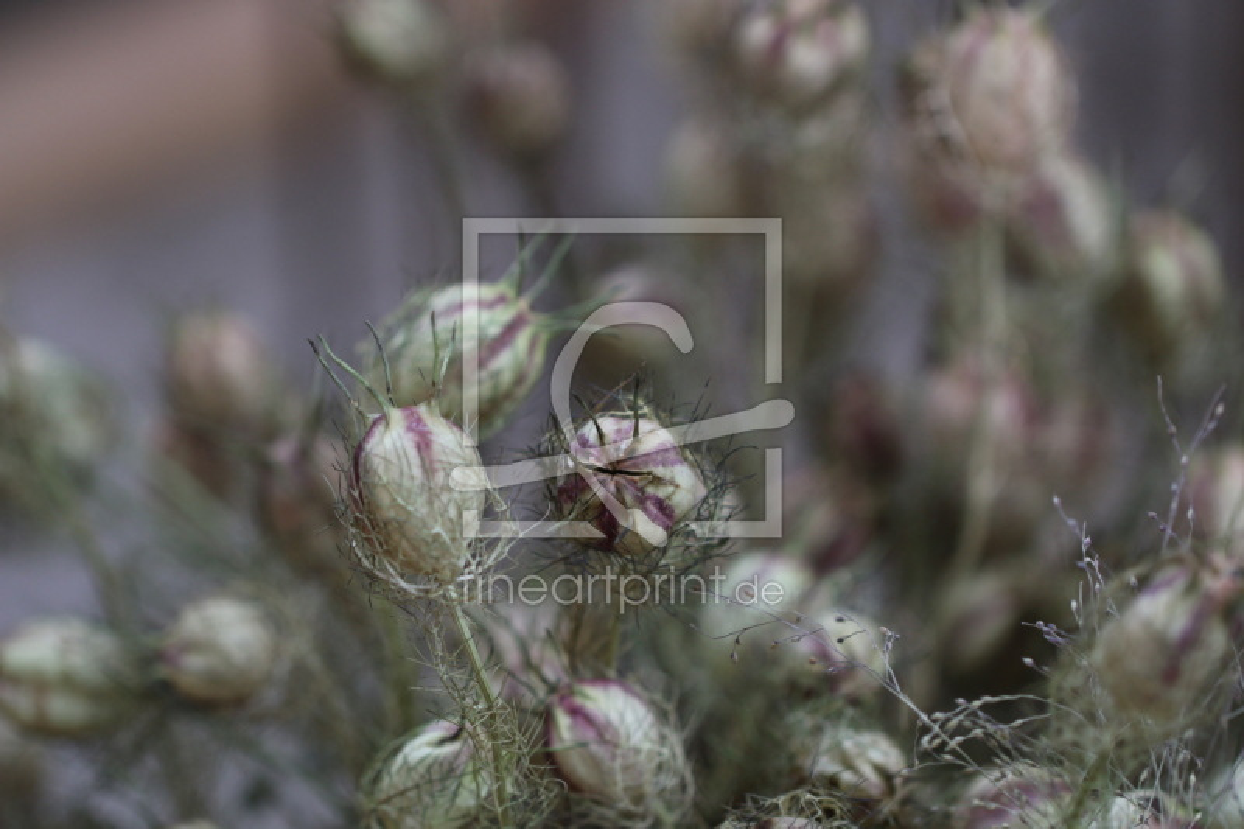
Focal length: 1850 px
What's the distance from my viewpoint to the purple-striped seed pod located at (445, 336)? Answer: I'd say 24.7 cm.
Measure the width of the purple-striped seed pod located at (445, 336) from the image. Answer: Something like 2.1 cm.
